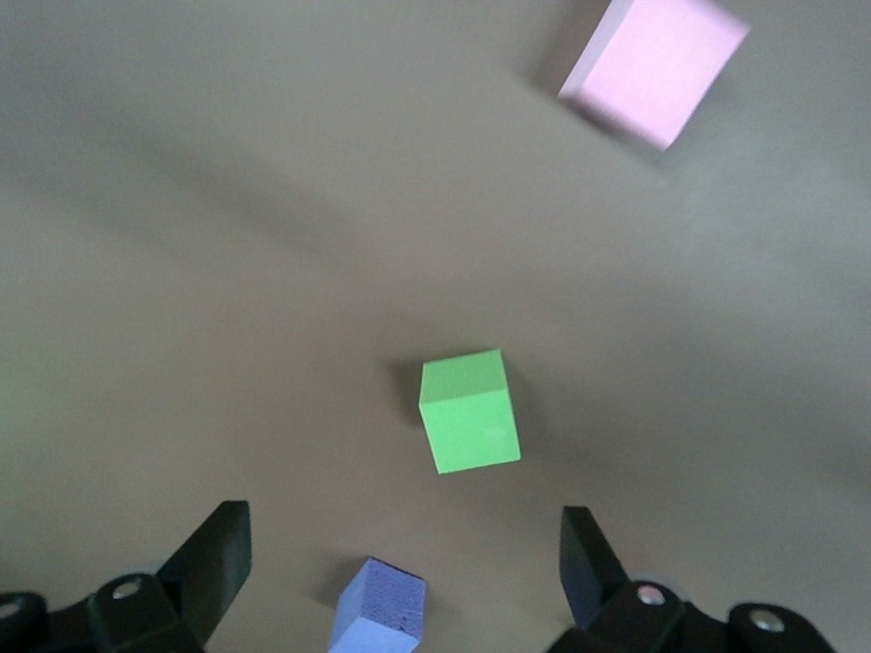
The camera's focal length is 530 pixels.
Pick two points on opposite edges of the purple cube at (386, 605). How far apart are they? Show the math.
Physical size ≈ 7.9 cm
Opposite edges: (338, 605), (425, 605)
Size in the image = 425 − 338 = 87 px
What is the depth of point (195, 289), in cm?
38.8
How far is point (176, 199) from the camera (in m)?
0.363
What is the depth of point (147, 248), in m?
0.377
